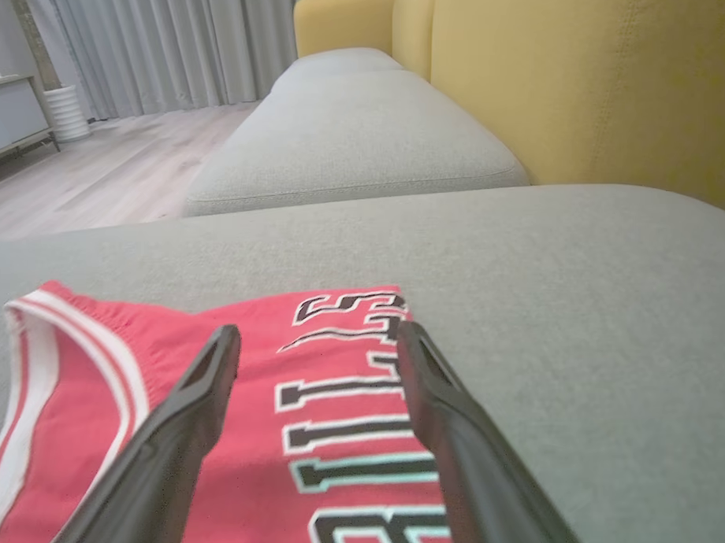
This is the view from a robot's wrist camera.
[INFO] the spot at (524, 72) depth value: 68.9 centimetres.
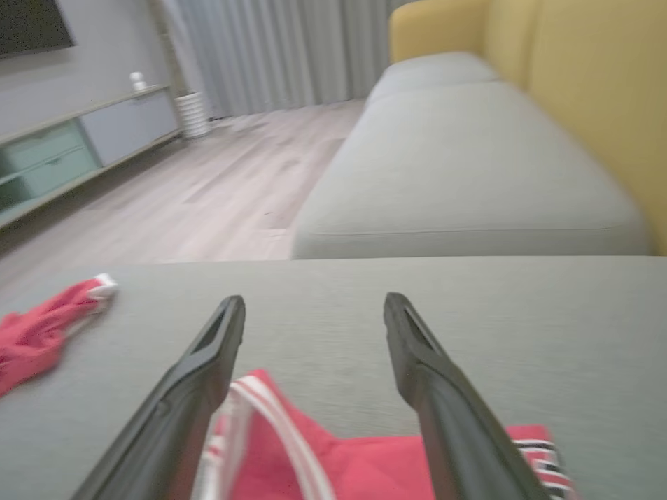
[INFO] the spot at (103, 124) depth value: 214.5 centimetres.
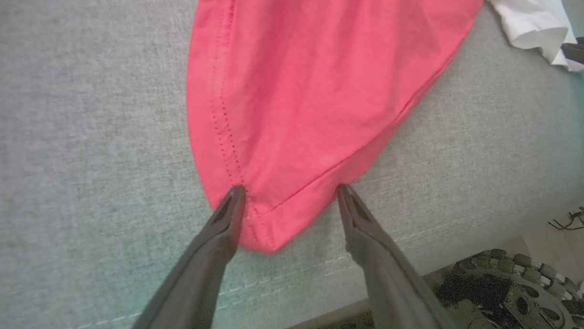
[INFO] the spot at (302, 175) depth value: 10.4 centimetres.
